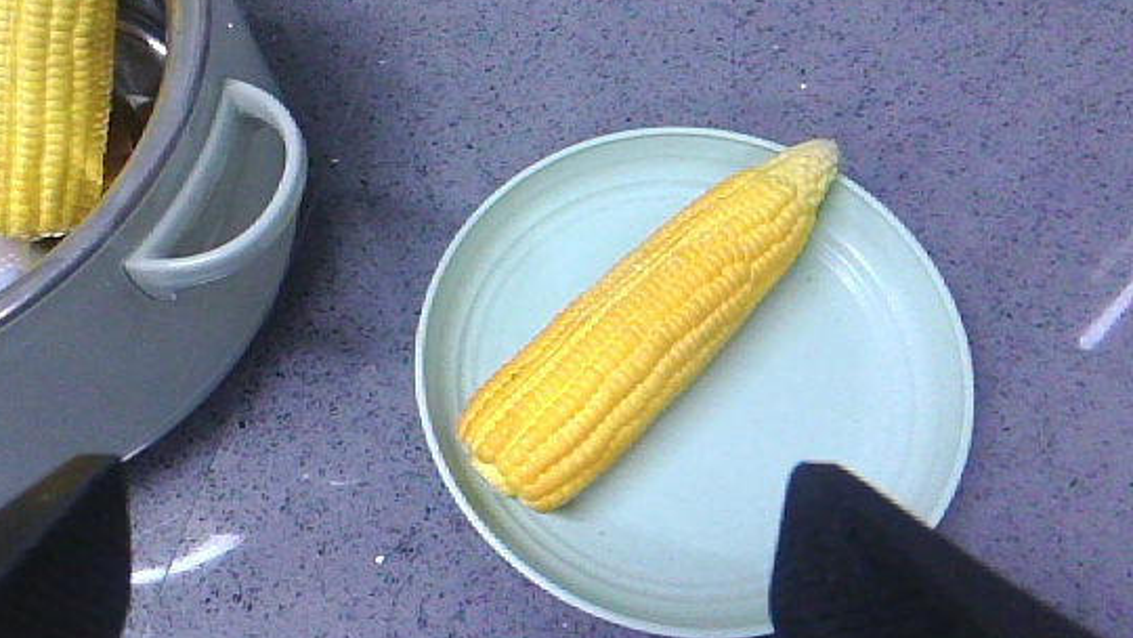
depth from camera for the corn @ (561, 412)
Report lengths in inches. 13.8 inches.
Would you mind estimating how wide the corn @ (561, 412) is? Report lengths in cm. 4.7 centimeters.
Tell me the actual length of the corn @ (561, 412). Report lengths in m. 0.178 meters.
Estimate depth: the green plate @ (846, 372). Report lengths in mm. 388 millimeters.
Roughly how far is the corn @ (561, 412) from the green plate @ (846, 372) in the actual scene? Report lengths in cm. 11.5 centimeters.
